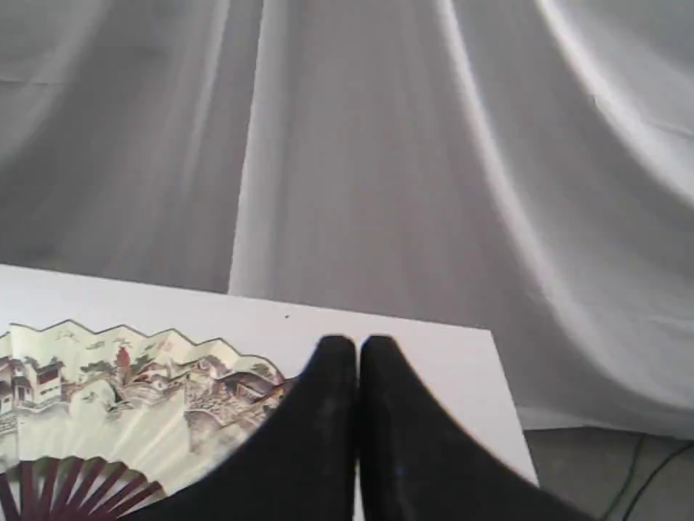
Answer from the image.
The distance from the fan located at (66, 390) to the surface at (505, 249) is 4 feet.
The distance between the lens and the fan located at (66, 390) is 2 feet.
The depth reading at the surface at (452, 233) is 5 feet.
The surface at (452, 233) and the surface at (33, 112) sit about 3 feet from each other.
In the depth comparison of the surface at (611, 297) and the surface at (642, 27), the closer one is the surface at (642, 27).
